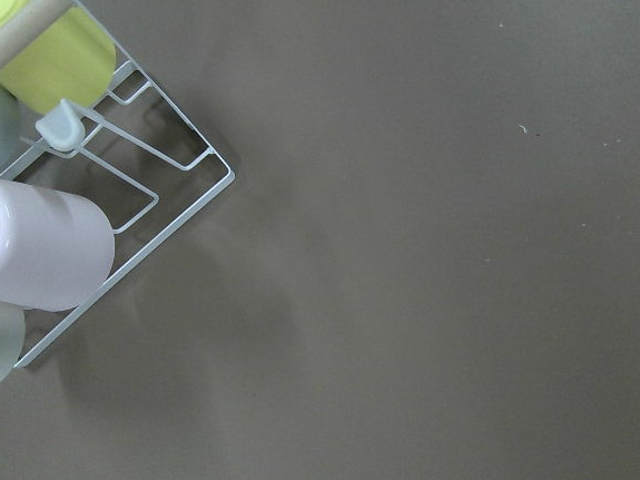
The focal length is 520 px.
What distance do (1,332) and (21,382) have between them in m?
0.12

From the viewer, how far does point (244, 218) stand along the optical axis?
0.41 meters

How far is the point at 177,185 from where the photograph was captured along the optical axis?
1.352 ft

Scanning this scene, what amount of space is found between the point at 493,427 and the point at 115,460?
279 millimetres

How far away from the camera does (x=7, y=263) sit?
0.25 metres

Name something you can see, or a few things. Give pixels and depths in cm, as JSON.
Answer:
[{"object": "cup rack", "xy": [134, 199], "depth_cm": 41.3}]

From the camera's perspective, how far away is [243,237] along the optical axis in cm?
40.3

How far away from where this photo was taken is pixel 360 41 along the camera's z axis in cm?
42.3

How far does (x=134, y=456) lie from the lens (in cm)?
38.1

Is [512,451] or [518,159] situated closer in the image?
[512,451]

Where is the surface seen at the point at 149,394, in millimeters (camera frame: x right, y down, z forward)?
(-129, 117, 388)

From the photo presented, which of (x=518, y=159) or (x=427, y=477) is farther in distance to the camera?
(x=518, y=159)

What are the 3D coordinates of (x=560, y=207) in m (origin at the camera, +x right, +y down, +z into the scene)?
(0.179, -0.024, 0.389)

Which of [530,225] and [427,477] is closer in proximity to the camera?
[427,477]

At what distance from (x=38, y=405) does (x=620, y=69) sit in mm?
518

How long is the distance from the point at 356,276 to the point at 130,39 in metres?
0.28

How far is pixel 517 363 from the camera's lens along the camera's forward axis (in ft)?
1.22

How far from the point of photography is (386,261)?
1.285 feet
